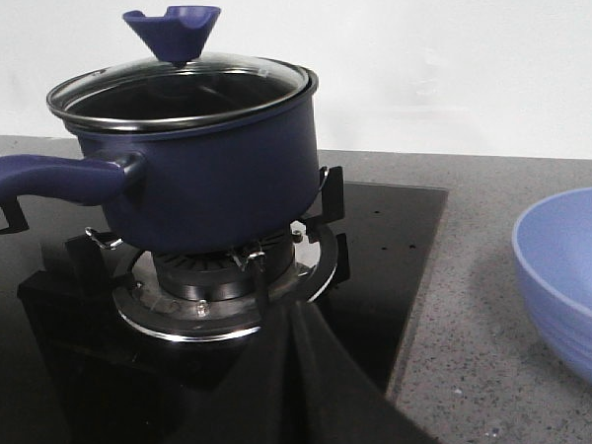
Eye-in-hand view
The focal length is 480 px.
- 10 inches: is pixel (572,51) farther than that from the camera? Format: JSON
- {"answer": true}
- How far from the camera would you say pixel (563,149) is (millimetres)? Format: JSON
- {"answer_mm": 523}
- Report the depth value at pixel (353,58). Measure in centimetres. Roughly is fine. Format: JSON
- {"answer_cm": 56}
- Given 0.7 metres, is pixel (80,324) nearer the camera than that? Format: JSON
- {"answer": true}
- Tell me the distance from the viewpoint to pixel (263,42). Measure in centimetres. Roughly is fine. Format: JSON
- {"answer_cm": 59}
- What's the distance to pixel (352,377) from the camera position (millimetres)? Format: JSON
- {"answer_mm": 81}
